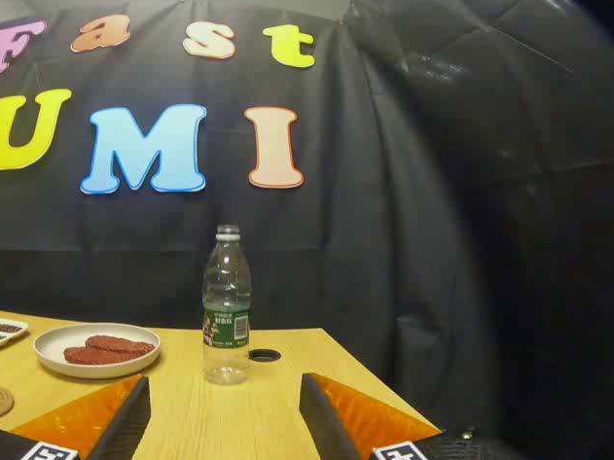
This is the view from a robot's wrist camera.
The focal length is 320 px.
Distance, the spot at x=336, y=100 to the spot at x=40, y=314?
Options: 74.1 centimetres | 107.0 centimetres
107.0 centimetres
Tell me the distance between the camera and the spot at x=32, y=399.
Options: 42.4 centimetres | 13.5 centimetres | 19.8 centimetres | 29.0 centimetres
19.8 centimetres
Measure the straight-line distance from the spot at x=86, y=192 to the spot at x=57, y=115.
Options: 29.4 centimetres | 61.3 centimetres
29.4 centimetres
